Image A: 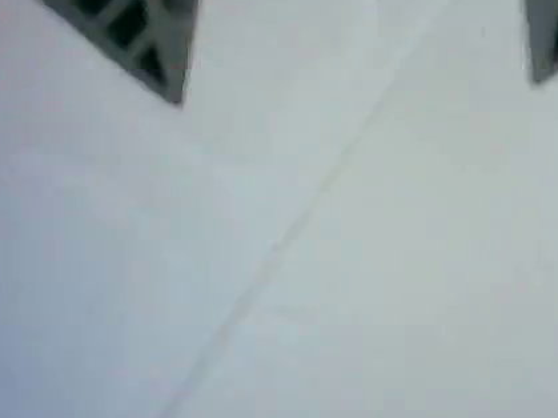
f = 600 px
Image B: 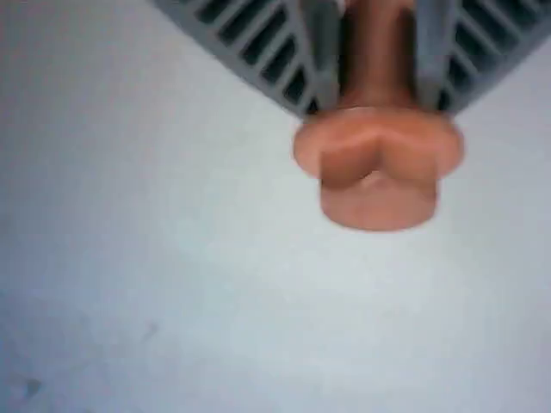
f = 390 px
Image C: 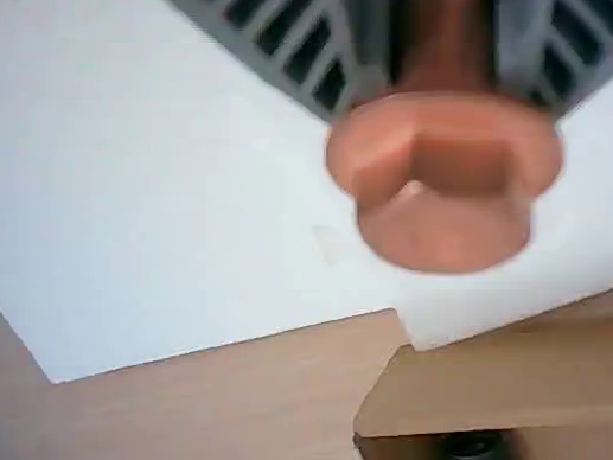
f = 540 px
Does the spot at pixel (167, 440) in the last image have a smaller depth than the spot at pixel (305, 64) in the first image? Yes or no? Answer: Yes.
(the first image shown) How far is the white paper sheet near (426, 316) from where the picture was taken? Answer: 27.4 cm.
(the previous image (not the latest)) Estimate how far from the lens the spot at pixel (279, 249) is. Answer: 14.7 cm.
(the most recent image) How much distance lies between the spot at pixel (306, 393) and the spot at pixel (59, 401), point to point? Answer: 10.6 cm.
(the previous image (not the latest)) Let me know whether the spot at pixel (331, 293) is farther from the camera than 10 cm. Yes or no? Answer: Yes.
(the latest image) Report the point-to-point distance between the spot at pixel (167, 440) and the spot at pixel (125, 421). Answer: 2.0 cm.
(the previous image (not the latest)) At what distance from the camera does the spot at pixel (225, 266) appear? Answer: 15.1 cm.
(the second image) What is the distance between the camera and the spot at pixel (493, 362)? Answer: 14.9 cm.
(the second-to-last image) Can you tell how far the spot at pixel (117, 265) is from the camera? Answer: 15.6 cm.
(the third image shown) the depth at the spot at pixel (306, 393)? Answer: 24.7 cm.
